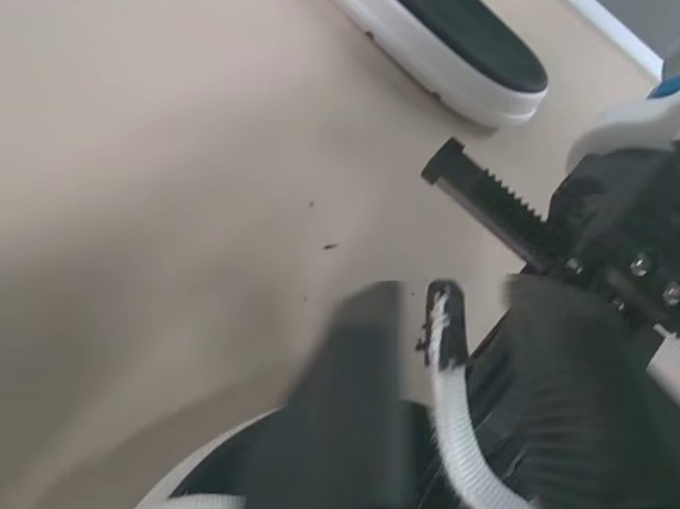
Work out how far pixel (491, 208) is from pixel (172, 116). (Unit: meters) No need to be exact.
Approx. 0.11m
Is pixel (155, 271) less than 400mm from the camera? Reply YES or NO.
YES
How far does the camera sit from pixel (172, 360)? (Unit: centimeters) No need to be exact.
Approx. 17cm
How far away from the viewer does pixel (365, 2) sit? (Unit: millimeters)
Approx. 323mm
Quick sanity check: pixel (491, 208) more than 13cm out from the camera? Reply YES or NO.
YES
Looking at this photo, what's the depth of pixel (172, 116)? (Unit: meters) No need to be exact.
Approx. 0.23m
